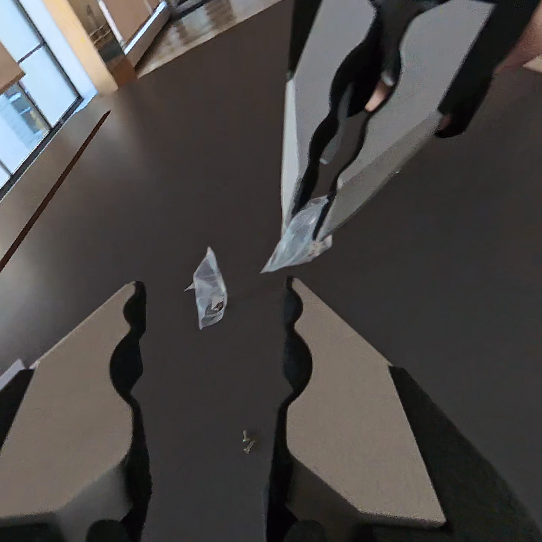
Prompt: If you stretched a string from the surface at (376,126) straight to the surface at (513,78), how long would it be, in centimeters? Roughly is fine.
Response: ~23 cm

Prompt: If you stretched a string from the surface at (261,325) straight to the surface at (333,223), how long would it be, in centimeters? Roughly is fine.
Response: ~9 cm

Prompt: If you stretched a string from the surface at (430,469) straight to the surface at (35,459), how long would it be, in centimeters? Roughly is fine.
Response: ~7 cm

Prompt: How far away does the surface at (261,325) sit from the point where this was shot, in centimeters? Roughly is fine.
Response: ~24 cm

Prompt: Estimate the distance between the camera and the surface at (333,223). Answer in centimeters. Roughly is fine.
Response: ~18 cm

Prompt: Which one is less deep in the scene, the surface at (376,126) or the surface at (430,469)?
Response: the surface at (430,469)

Prompt: How far does the camera sit from the surface at (442,101), in centimeters? Roughly is fine.
Response: ~17 cm

Prompt: Relative to the camera, is the surface at (513,78) farther off than the surface at (35,459)? True or false?
Response: true

